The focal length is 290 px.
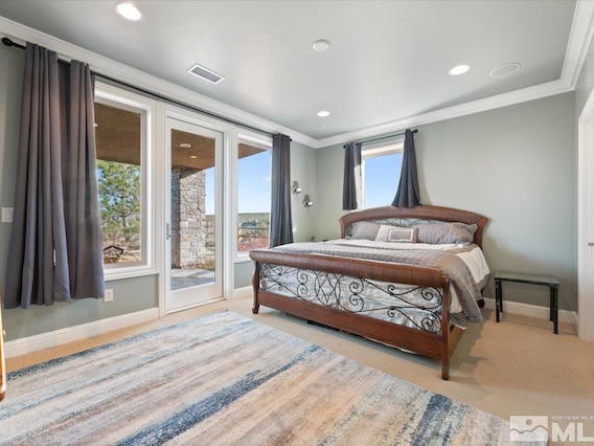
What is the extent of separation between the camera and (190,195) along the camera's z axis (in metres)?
3.60

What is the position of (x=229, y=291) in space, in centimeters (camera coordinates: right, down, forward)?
(-93, 94, 392)

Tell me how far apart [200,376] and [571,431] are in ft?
6.99

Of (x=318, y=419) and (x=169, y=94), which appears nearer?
(x=318, y=419)

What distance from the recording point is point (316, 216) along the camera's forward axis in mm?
5469

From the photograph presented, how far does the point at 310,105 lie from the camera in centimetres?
377

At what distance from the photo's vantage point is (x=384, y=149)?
467 centimetres

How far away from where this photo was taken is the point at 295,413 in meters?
1.63

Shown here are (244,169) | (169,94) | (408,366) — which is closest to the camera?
(408,366)

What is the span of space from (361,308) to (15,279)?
2761 mm

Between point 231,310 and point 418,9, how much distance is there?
10.9 ft

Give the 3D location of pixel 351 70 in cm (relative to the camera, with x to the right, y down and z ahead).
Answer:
(54, -152, 293)

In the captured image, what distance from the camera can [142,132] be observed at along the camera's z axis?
310 centimetres

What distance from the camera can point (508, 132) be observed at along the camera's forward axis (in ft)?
11.6

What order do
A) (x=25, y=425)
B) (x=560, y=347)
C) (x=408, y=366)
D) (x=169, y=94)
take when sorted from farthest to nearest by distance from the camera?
1. (x=169, y=94)
2. (x=560, y=347)
3. (x=408, y=366)
4. (x=25, y=425)

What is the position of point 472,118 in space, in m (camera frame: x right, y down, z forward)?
(2.22, -1.32, 3.80)

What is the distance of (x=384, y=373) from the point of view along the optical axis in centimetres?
208

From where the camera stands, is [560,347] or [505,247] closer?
[560,347]

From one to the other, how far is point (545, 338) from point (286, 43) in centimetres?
353

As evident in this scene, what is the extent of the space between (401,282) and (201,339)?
5.85ft

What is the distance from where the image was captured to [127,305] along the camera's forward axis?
9.42 feet

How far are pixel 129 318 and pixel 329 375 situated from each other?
6.94 ft
